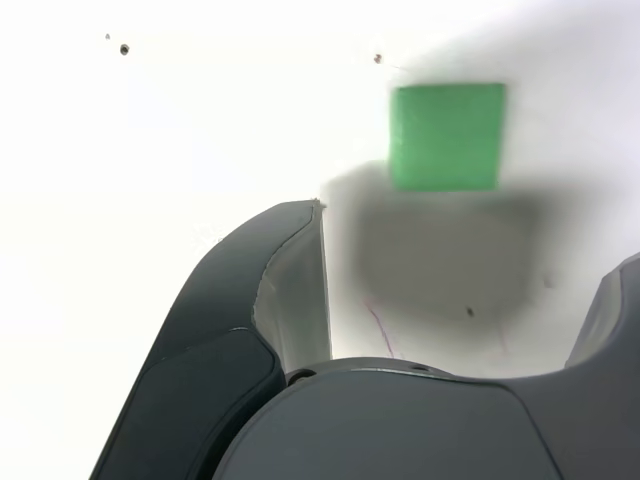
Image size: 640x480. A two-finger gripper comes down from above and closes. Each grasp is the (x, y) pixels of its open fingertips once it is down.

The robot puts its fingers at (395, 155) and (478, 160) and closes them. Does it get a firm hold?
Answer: No

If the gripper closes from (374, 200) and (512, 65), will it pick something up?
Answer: Yes

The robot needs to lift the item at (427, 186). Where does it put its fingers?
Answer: [[366, 138], [514, 134]]

